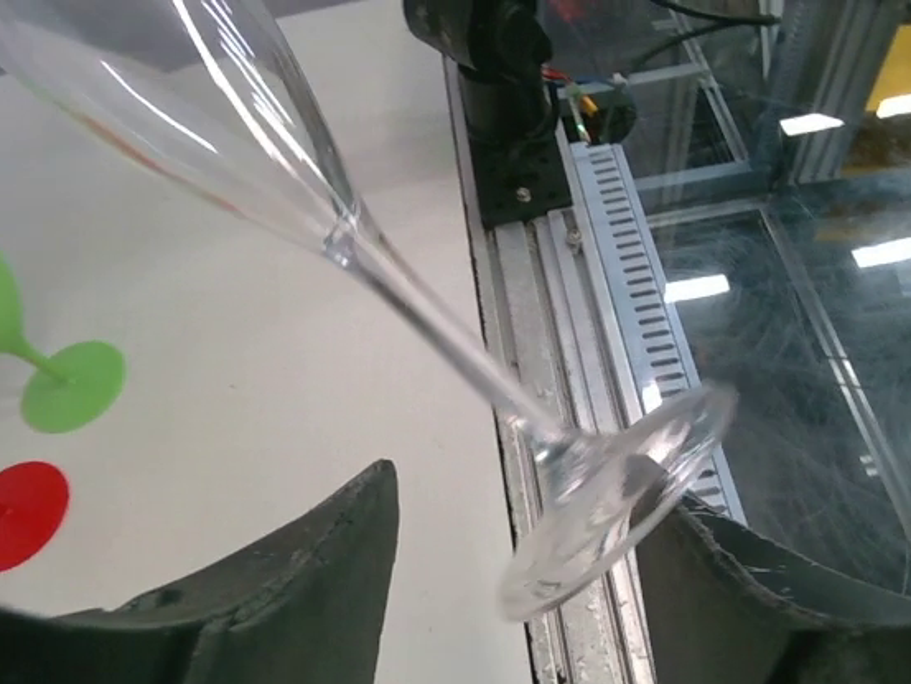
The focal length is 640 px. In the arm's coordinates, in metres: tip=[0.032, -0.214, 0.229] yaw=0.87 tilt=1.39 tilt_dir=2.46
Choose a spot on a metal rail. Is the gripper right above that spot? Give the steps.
Metal rail: at (559, 330)
Going straight down, the gripper lands at: (567, 632)
Offset right in the picture ≈ 0.003 m
Offset up in the picture ≈ 0.193 m
Picture right, in the arm's axes = (cos(yaw), sin(yaw)) = (cos(0.87), sin(0.87)) = (0.645, 0.764)
Picture up, in the arm's axes = (-sin(yaw), cos(yaw)) = (-0.764, 0.645)
Move = offset right * picture right + offset up * picture up = 0.003 * (0.645, 0.764) + 0.193 * (-0.764, 0.645) = (-0.146, 0.127) m
Target = tip + move = (0.032, -0.214) + (-0.146, 0.127) = (-0.114, -0.087) m
Length of the move = sqrt((-0.146)^2 + 0.127^2) = 0.194 m
Lined up (within 0.02 m)? 0.194 >= 0.02, so no
